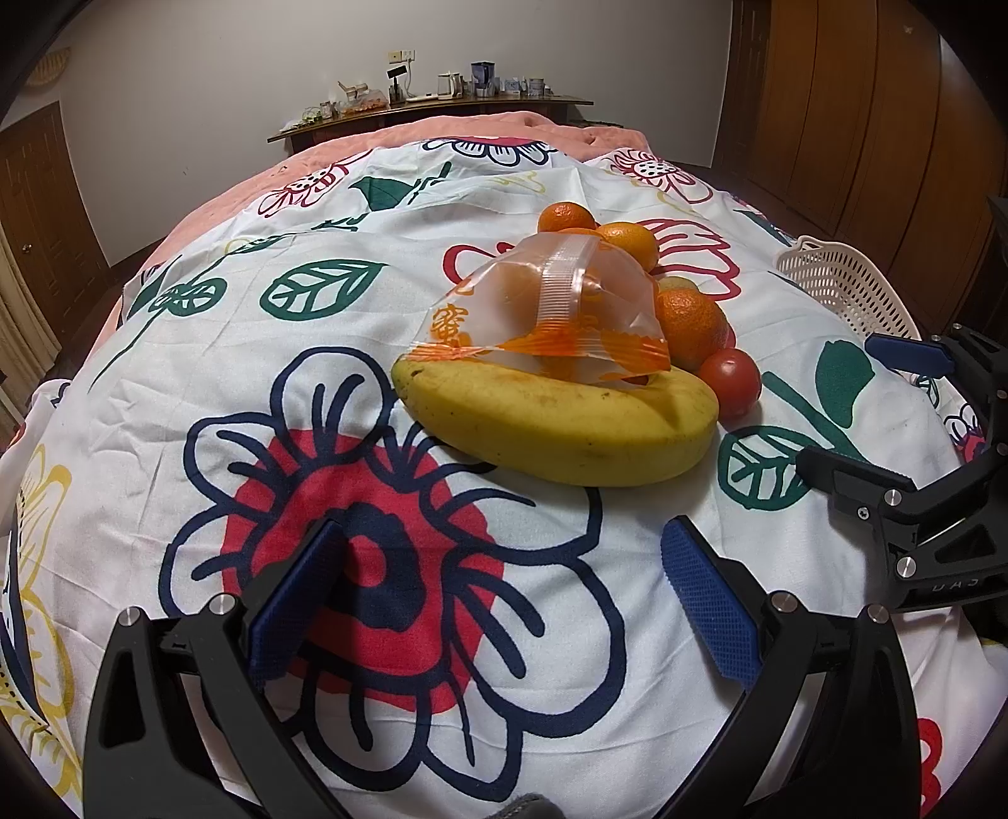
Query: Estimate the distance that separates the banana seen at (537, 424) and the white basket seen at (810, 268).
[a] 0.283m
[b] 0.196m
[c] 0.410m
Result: c
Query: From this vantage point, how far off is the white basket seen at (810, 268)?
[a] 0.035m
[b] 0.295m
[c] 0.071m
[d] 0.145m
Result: b
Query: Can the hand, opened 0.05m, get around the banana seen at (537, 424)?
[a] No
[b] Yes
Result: b
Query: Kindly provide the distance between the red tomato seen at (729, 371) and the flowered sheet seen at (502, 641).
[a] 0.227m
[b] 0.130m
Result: b
